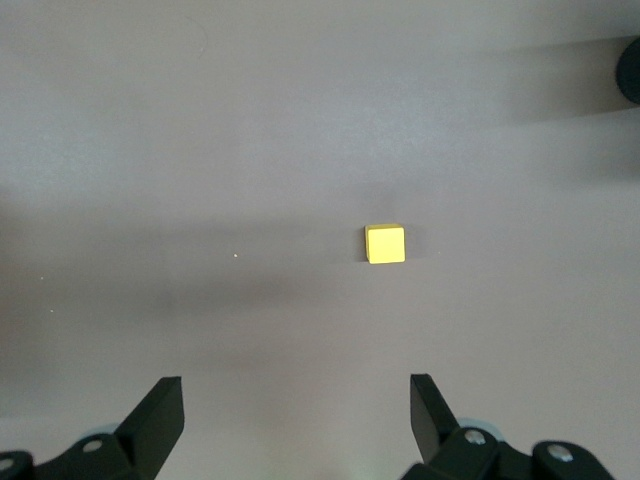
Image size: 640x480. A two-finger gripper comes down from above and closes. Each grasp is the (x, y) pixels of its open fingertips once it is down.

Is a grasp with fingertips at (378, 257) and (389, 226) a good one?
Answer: No

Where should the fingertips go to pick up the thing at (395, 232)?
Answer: [[358, 243], [407, 239]]

